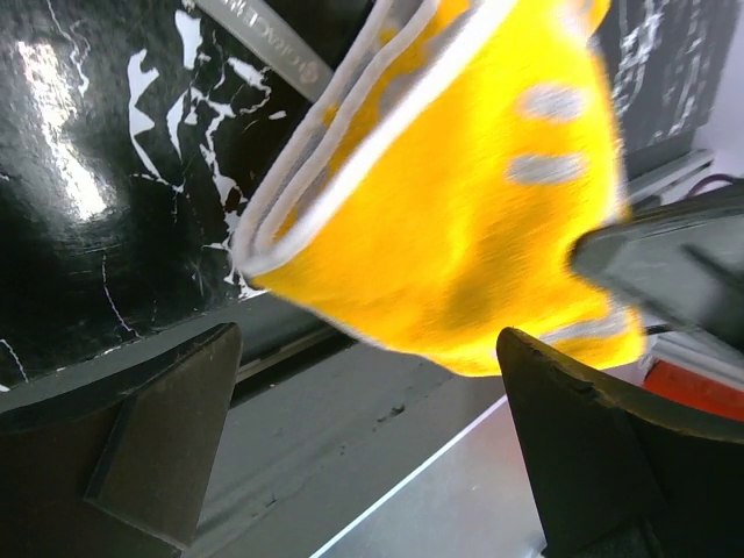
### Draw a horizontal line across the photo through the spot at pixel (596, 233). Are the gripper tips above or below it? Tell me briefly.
The gripper tips appear below the spot at pixel (596, 233) in the photo.

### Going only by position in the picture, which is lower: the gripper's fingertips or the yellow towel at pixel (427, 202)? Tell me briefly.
The gripper's fingertips are lower in the picture.

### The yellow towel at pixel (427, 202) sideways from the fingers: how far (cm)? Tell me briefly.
Something like 1.8 cm to the right.

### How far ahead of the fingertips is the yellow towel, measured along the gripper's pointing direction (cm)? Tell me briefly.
Still 2.6 cm.

